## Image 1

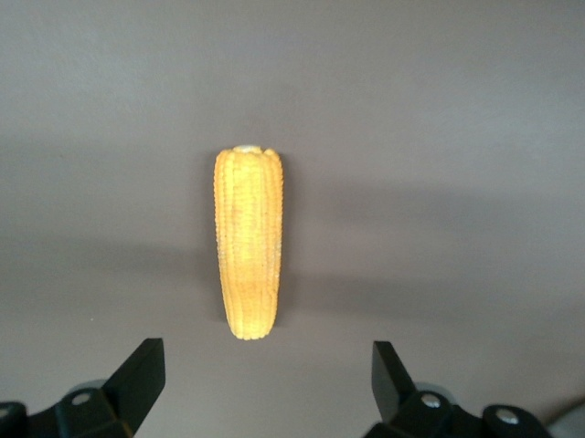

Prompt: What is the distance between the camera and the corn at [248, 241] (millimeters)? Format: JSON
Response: {"estimate_mm": 254}

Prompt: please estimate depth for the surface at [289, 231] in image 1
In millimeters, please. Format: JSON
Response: {"estimate_mm": 301}

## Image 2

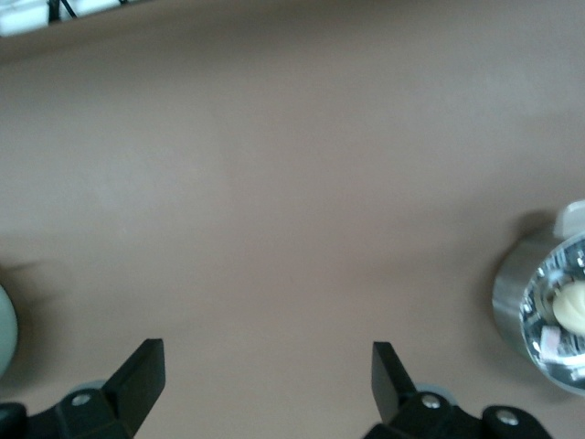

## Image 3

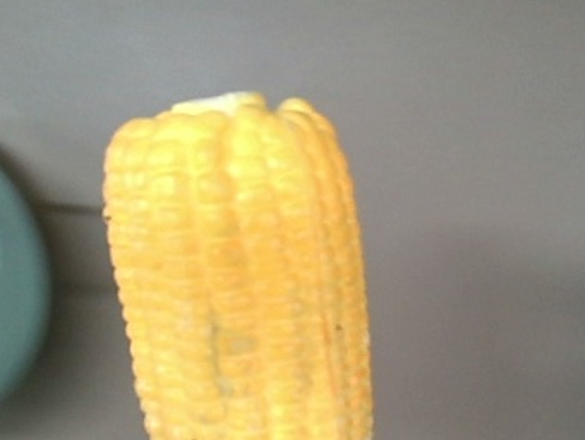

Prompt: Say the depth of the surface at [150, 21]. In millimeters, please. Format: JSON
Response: {"estimate_mm": 503}

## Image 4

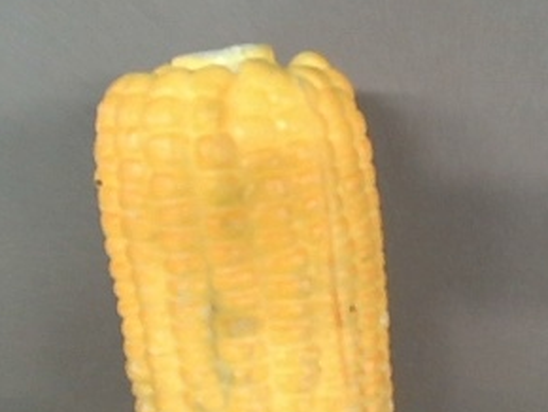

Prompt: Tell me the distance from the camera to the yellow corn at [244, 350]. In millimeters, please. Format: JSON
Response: {"estimate_mm": 125}

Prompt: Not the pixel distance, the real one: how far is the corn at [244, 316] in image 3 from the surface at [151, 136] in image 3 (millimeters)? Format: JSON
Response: {"estimate_mm": 37}

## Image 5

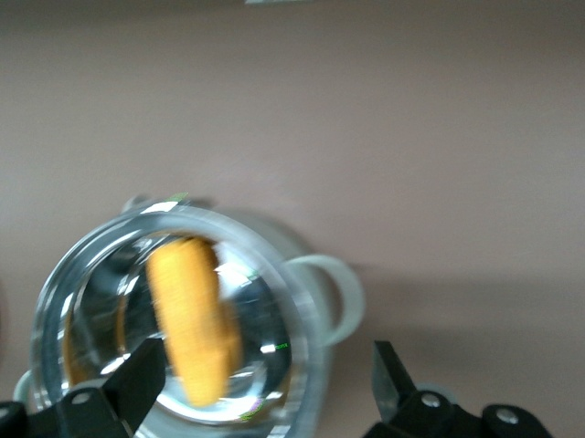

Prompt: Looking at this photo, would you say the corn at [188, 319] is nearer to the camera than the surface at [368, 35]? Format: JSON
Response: {"estimate": true}

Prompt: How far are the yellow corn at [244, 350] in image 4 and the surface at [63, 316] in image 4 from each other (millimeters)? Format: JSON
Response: {"estimate_mm": 81}

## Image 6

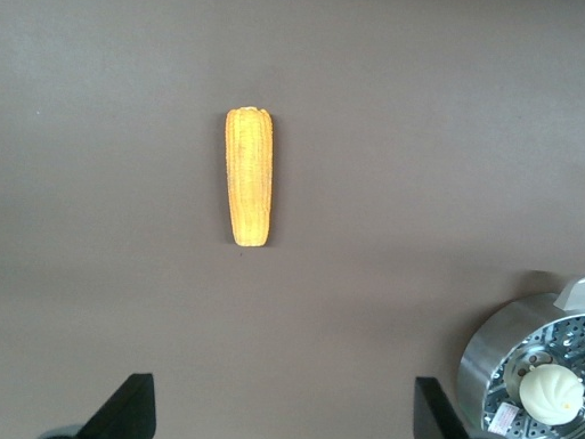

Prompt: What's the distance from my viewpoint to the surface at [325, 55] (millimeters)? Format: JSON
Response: {"estimate_mm": 504}

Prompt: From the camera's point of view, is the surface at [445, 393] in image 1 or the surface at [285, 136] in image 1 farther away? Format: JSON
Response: {"estimate": "surface at [445, 393] in image 1"}

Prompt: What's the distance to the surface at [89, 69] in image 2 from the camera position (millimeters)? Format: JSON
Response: {"estimate_mm": 529}

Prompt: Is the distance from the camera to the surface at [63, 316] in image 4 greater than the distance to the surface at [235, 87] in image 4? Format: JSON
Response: {"estimate": true}

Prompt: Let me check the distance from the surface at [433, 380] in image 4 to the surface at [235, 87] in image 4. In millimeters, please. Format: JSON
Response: {"estimate_mm": 98}

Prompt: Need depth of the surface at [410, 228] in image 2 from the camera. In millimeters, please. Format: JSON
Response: {"estimate_mm": 549}

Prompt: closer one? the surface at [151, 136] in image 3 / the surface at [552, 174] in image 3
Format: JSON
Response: {"estimate": "surface at [151, 136] in image 3"}

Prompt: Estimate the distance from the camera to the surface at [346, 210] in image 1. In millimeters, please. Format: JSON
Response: {"estimate_mm": 297}

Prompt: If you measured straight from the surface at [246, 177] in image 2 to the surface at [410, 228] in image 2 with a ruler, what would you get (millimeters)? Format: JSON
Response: {"estimate_mm": 266}

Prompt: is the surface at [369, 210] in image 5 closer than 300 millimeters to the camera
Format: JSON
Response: {"estimate": false}

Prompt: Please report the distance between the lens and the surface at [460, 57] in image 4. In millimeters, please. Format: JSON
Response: {"estimate_mm": 170}

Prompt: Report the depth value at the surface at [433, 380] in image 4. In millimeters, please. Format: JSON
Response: {"estimate_mm": 182}

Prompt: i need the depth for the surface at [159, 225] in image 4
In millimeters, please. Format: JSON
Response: {"estimate_mm": 124}

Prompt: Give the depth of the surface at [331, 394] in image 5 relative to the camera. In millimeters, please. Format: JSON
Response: {"estimate_mm": 385}

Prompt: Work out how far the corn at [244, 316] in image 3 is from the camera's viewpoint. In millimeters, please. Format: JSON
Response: {"estimate_mm": 120}

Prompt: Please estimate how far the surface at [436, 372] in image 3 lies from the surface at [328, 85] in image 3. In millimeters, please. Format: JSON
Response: {"estimate_mm": 224}

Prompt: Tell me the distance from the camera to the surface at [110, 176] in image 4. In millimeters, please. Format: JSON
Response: {"estimate_mm": 128}

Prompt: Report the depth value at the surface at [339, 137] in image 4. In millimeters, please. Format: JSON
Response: {"estimate_mm": 128}

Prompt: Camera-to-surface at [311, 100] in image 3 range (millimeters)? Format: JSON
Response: {"estimate_mm": 486}

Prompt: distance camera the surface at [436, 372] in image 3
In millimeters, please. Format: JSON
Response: {"estimate_mm": 487}

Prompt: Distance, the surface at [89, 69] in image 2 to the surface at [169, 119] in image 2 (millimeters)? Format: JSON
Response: {"estimate_mm": 141}

